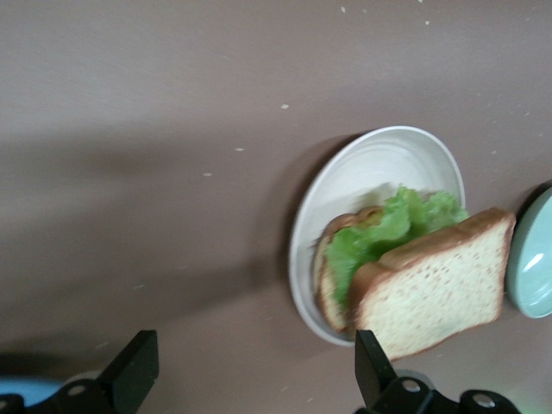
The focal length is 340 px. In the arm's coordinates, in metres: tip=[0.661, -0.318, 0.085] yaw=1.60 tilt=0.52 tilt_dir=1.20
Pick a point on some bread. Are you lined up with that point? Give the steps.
Bread: pixel (434, 288)
Where the gripper would land: (203, 262)
Gap right in the picture: about 0.167 m
Gap up in the picture: about -0.033 m
Picture right, in the arm's axes = (cos(yaw), sin(yaw)) = (cos(1.60), sin(1.60)) = (-0.029, 1.000)
Picture up, in the arm's axes = (-sin(yaw), cos(yaw)) = (-1.000, -0.029)
Move = gap right * picture right + gap up * picture up = 0.167 * (-0.029, 1.000) + (-0.033) * (-1.000, -0.029) = (0.028, 0.168) m
Goal = tip + move = (0.661, -0.318) + (0.028, 0.168) = (0.689, -0.150) m
Distance to move = sqrt(0.028^2 + 0.168^2) = 0.170 m
Lined up (within 0.02 m)? 0.170 >= 0.02, so no
